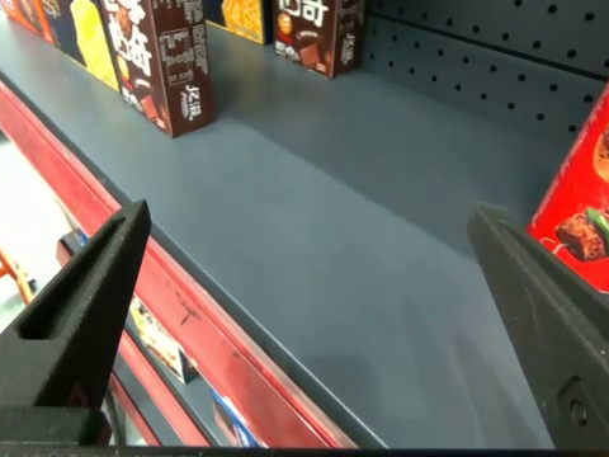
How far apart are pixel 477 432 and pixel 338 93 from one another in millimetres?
328

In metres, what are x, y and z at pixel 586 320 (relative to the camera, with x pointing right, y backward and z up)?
(0.056, -0.085, -0.018)

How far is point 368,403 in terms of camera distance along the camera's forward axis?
0.653 feet

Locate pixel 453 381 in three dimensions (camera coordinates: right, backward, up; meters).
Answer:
(0.073, -0.207, -0.075)

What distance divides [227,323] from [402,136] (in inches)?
8.70

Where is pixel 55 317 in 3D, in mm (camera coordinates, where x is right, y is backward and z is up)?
(-51, -82, -18)

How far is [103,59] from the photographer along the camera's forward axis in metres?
0.40

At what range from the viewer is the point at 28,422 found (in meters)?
0.06

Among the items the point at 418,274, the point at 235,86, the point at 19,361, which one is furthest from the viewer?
the point at 235,86

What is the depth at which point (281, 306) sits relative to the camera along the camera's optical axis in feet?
0.78

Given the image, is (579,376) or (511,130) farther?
(511,130)

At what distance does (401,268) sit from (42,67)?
46.1cm

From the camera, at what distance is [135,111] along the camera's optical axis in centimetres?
39.3

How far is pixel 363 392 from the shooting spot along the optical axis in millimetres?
203

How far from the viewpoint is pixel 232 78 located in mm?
446

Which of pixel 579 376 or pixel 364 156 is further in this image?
pixel 364 156

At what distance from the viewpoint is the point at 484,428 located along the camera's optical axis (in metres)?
0.19

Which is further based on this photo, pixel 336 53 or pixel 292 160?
pixel 336 53

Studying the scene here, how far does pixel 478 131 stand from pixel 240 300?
26.0cm

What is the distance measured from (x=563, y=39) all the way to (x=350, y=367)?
313mm

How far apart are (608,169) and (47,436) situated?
0.27 metres

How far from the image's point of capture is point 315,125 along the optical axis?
37.7cm

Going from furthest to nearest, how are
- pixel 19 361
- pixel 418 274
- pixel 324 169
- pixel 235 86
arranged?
pixel 235 86
pixel 324 169
pixel 418 274
pixel 19 361
